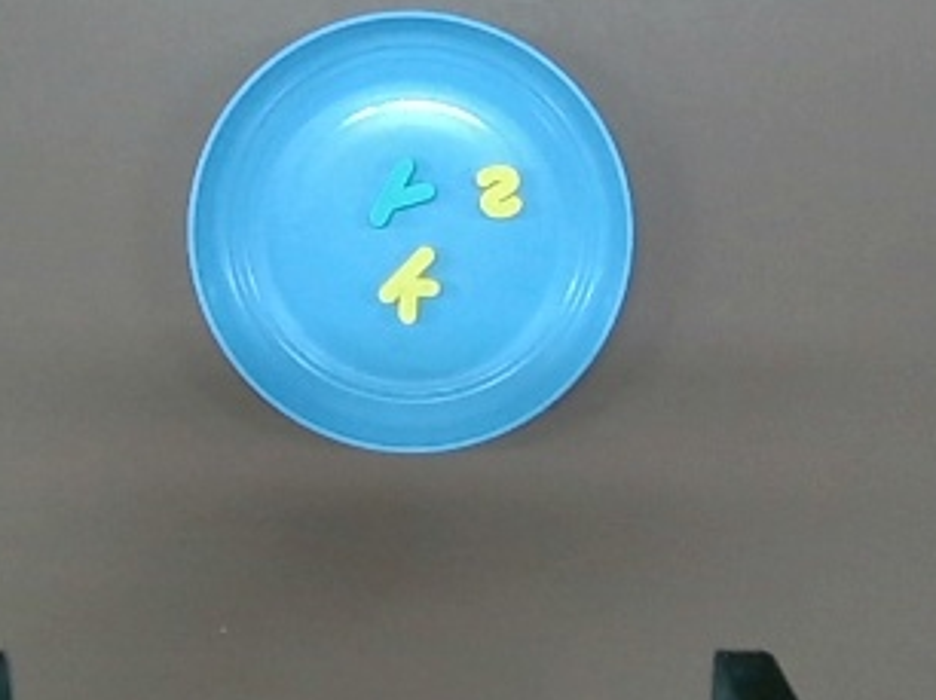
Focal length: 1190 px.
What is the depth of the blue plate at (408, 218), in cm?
53.0
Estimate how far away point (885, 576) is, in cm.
56.6
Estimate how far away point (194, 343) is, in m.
0.556
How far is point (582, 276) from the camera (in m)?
0.536
